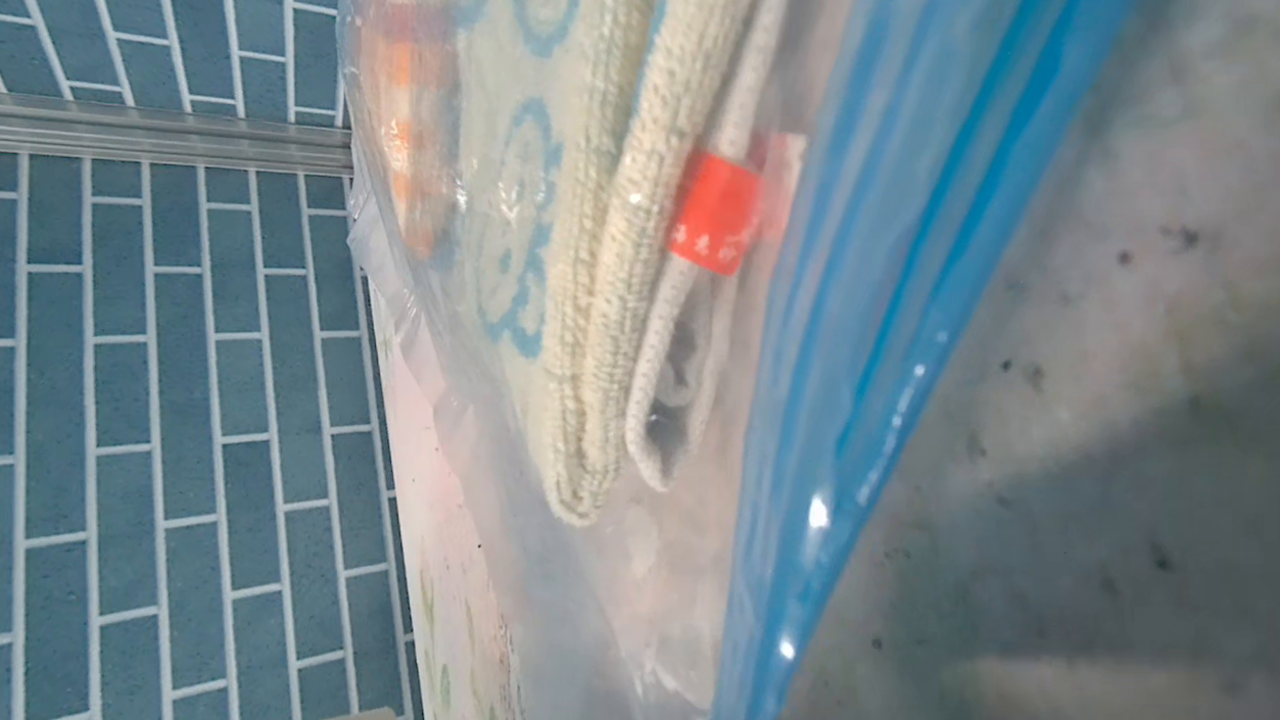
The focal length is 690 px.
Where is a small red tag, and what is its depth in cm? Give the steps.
Location: (712, 231)
Edge pixels: (678, 200), (755, 226)
Apparent size = sqrt((755 - 678)^2 + (226 - 200)^2) = 81 px
Actual size: about 1.4 cm
Depth = focal length * actual size / apparent size = 690 * 1.4 / 81 = 11.9 cm
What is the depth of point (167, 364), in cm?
59.2
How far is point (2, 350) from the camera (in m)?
0.544
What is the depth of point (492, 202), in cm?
20.4
